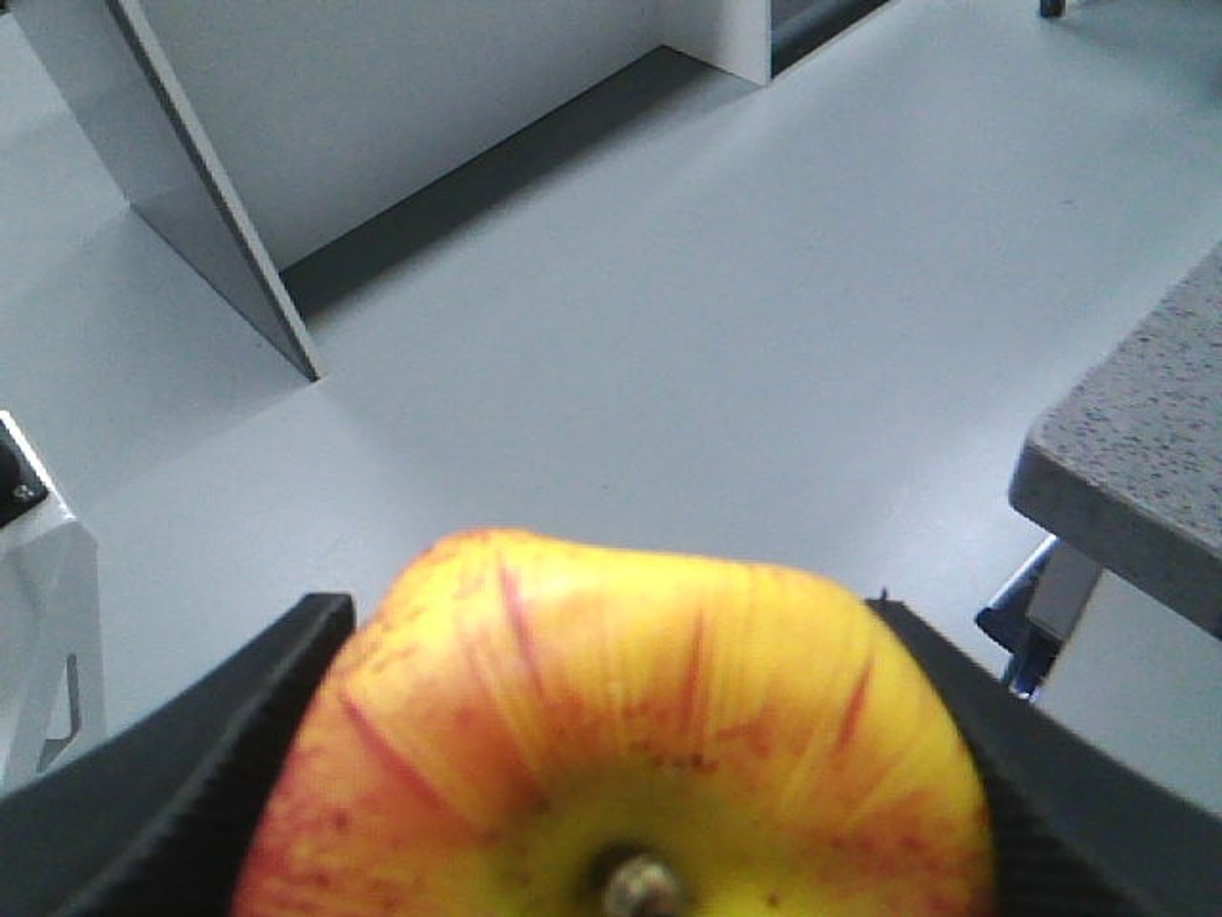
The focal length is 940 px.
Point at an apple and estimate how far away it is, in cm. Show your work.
Position in the image: (562, 730)
Endpoints: (302, 723), (951, 723)
Apparent size = 951 − 302 = 649 px
Actual size ≈ 5.8 cm
Distance from the camera = focal length × actual size ÷ apparent size = 940 × 5.8 ÷ 649 = 8.4 cm
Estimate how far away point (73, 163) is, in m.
2.19
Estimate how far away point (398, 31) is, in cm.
175.1
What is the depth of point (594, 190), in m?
1.90
